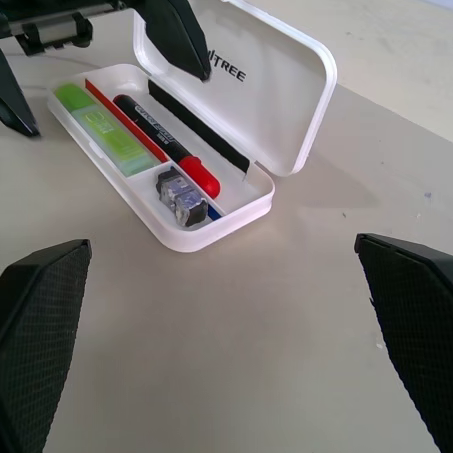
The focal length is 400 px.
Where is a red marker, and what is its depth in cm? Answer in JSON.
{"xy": [187, 161], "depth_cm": 26.7}
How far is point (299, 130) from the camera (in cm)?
23.8
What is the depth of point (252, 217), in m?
0.254
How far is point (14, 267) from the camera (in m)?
0.075
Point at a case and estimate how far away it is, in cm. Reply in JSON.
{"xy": [265, 96], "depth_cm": 25.0}
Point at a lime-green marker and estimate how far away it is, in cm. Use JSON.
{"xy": [118, 145], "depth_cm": 27.5}
